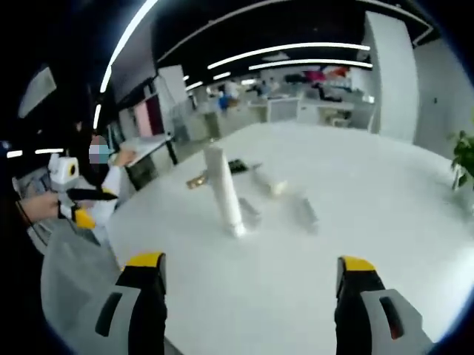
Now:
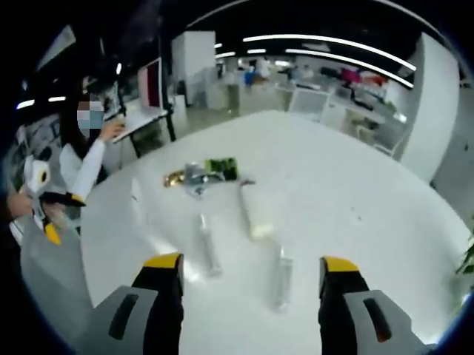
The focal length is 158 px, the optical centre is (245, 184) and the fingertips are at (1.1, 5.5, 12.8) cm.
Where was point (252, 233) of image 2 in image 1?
[274, 191]
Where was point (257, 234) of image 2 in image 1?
[277, 192]
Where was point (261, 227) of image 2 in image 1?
[279, 184]
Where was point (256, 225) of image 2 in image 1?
[275, 185]
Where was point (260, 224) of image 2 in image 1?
[277, 183]
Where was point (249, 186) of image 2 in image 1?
[260, 167]
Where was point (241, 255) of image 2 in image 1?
[271, 208]
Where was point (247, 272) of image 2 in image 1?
[279, 216]
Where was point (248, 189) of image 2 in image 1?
[260, 169]
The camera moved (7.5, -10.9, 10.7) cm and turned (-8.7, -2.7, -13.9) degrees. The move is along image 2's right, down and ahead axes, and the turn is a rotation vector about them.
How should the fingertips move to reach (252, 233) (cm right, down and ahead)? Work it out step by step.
In image 1: (274, 191)
Lens distortion: small
Without the rotation = (274, 191) rotated by (8.7, 2.7, 13.9) degrees = (282, 175)
Parallax in y = 175 - 233 = -58 px
Pixels from centre = 175 - 184 = -9 px
Depth = (focal length * move down - pixels from centre * move ahead) / parallax = (158 * (-10.9) - (-9) * 10.7) / (-58) = (-1722.2 - (-96.3)) / (-58) = -1625.9 / (-58) = 28.0 cm
Right of the camera: about 1.3 cm
Down from the camera: about 8.9 cm
From the fingertips = (right, down, depth) - fingertips = (1.3, 8.9, 28.0) - (1.1, 5.5, 12.8) = (0.2, 3.4, 15.2) cm
Between the fingers? no
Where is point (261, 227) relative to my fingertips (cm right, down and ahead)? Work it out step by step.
In image 1: (279, 184)
Lens distortion: small
Without the rotation = (279, 184) rotated by (8.7, 2.7, 13.9) degrees = (289, 169)
Parallax in y = 169 - 227 = -58 px
Pixels from centre = 169 - 184 = -15 px
Depth = (focal length * move down - pixels from centre * move ahead) / parallax = (158 * (-10.9) - (-15) * 10.7) / (-58) = (-1722.2 - (-160.5)) / (-58) = -1561.7 / (-58) = 26.9 cm
Right of the camera: about 2.7 cm
Down from the camera: about 7.5 cm
From the fingertips = (right, down, depth) - fingertips = (2.7, 7.5, 26.9) - (1.1, 5.5, 12.8) = (1.6, 2.0, 14.1) cm
Between the fingers? no
